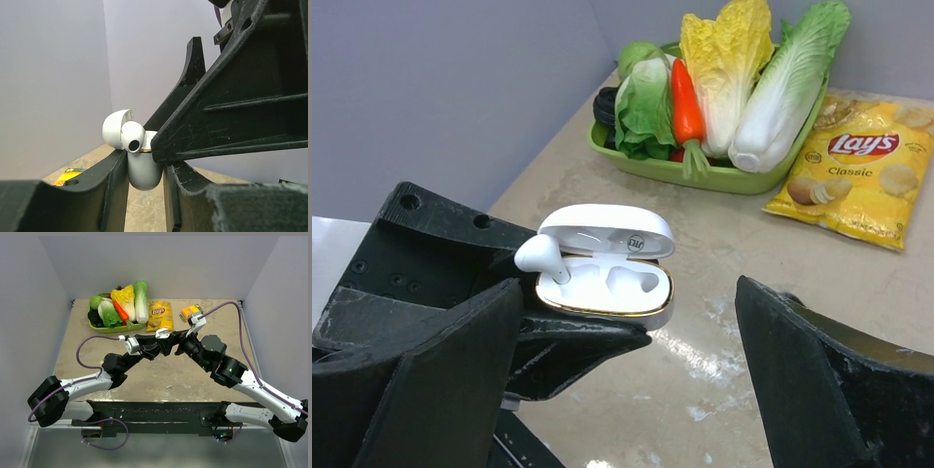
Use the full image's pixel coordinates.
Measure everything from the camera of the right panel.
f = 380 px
width check, the white earbud at pixel <538, 255> vs 40 millimeters: is it wider
Reply YES or NO. NO
Tell me the distance from the viewpoint to the white earbud at pixel <538, 255>. about 142 millimeters
